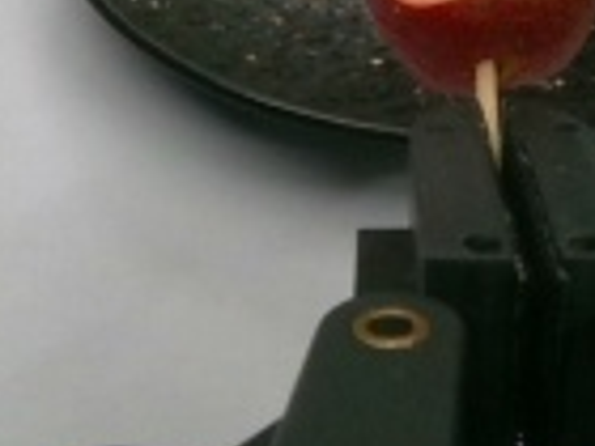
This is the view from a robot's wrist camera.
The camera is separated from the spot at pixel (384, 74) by 20 cm.
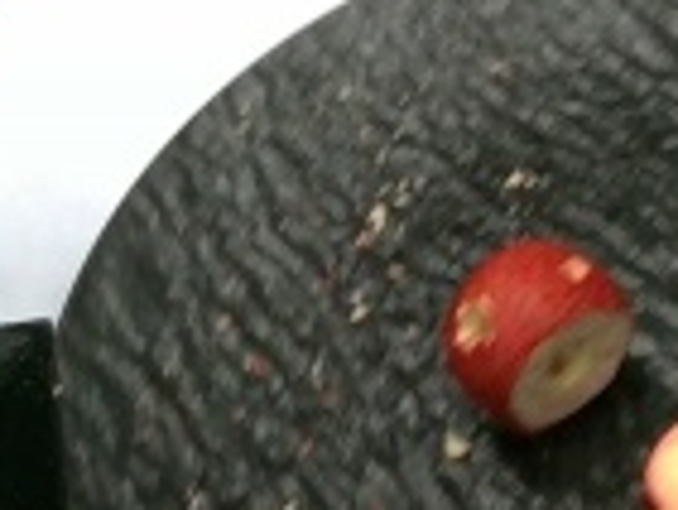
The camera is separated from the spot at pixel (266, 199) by 24 cm.
